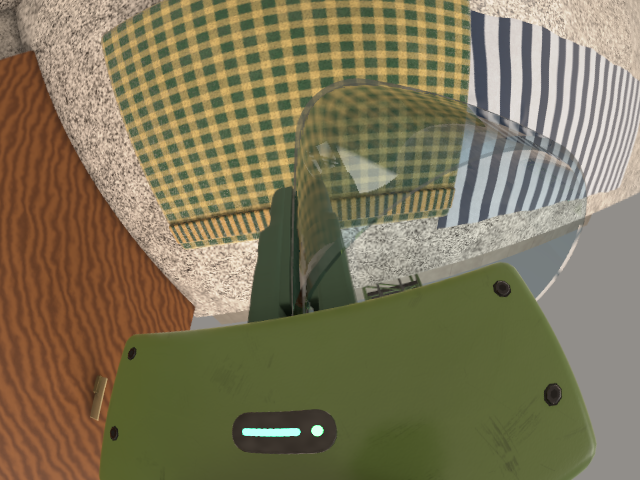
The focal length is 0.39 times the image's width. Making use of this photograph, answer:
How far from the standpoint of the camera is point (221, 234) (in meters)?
0.555

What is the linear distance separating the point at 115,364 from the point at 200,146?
2.045 feet

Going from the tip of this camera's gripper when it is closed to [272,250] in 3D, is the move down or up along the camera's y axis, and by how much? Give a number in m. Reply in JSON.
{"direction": "down", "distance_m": 0.036}

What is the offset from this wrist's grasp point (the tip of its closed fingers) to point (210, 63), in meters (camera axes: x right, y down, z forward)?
(-0.177, -0.270, 0.178)

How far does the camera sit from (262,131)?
41.9 centimetres

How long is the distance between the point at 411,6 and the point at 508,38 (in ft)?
1.122

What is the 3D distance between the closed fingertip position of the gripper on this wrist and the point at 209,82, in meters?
0.365

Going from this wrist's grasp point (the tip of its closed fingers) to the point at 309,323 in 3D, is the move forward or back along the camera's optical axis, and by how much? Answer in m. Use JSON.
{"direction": "back", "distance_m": 0.094}

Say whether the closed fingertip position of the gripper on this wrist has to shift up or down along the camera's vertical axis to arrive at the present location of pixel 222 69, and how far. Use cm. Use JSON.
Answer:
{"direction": "up", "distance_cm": 25.9}

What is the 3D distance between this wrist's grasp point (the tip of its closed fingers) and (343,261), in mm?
79

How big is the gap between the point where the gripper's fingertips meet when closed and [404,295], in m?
0.107

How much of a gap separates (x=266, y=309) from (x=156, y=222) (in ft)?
2.471

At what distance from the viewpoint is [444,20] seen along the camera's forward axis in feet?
0.920

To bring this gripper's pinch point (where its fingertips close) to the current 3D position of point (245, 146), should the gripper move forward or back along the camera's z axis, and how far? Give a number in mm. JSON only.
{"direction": "forward", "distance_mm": 292}

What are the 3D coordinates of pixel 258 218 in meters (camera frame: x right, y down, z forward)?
(-0.135, -0.047, 0.534)

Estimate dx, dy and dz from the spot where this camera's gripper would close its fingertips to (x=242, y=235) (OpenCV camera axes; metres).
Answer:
(-0.176, 0.021, 0.435)

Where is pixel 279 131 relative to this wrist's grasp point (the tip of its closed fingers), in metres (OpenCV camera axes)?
(-0.064, -0.167, 0.280)

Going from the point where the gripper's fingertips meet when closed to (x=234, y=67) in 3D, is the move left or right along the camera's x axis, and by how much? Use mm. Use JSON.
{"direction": "left", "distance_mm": 135}

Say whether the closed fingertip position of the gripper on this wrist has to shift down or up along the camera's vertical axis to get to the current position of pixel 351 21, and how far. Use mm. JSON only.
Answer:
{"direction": "up", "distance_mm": 327}

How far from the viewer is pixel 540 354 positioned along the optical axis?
0.029m
